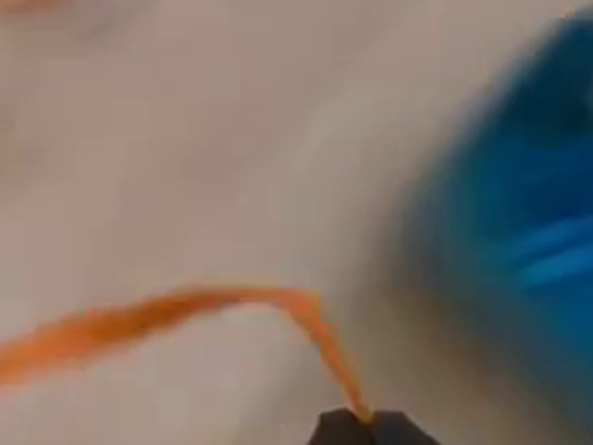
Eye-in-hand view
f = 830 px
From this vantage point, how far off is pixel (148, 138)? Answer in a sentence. Relative to the camera, pixel (148, 138) sits at a depth of 25.6 cm.
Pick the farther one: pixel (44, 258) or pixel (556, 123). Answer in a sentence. Checking pixel (44, 258) against pixel (556, 123), the farther from the camera turns out to be pixel (556, 123).
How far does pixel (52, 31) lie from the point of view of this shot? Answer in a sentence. The distance between the lens and pixel (52, 31) is 25.7 cm.
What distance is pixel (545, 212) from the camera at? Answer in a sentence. The picture puts pixel (545, 212) at a depth of 26.8 cm.
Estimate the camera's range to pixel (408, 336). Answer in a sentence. The z-distance from the camera to pixel (408, 336) is 26.5 cm.
